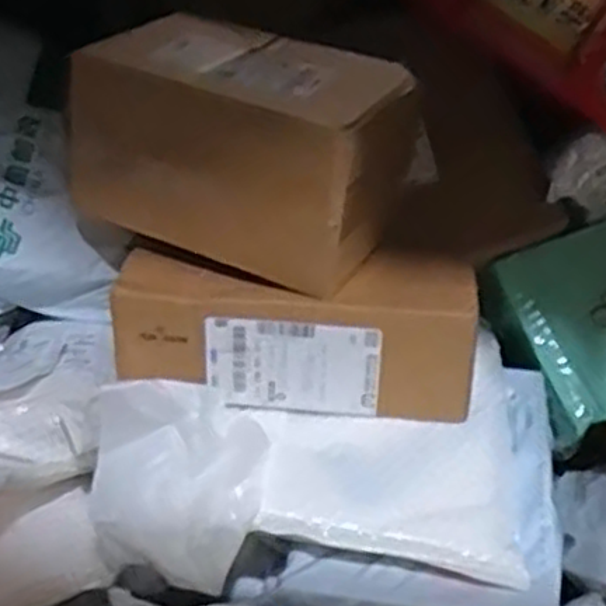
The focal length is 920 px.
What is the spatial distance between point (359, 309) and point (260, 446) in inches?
4.70

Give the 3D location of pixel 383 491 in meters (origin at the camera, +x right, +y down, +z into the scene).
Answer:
(0.055, 0.130, 0.640)

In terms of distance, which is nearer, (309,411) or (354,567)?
(354,567)

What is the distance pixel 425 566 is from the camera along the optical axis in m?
0.62

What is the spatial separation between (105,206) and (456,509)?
369 millimetres

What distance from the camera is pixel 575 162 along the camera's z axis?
0.77m

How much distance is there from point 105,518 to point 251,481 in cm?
9.8

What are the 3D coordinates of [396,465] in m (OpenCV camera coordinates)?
(0.066, 0.114, 0.656)

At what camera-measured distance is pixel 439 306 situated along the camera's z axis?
658 millimetres

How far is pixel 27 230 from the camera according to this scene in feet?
2.43

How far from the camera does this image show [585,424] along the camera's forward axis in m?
0.76

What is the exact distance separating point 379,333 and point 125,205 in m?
0.24

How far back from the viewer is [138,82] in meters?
0.65

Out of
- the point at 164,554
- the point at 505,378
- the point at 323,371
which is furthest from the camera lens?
the point at 505,378

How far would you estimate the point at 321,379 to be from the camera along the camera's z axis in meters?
0.69

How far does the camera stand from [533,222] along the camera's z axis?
0.80 m

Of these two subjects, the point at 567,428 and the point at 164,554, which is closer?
the point at 164,554

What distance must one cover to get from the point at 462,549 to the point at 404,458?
0.253 ft

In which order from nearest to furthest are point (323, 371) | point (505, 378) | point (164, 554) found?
1. point (164, 554)
2. point (323, 371)
3. point (505, 378)

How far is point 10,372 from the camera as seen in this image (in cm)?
69.9

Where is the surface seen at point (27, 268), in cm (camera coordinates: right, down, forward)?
(-23.2, -2.9, 76.4)

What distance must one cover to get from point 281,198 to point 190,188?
0.310 ft

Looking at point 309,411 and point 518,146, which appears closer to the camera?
point 309,411
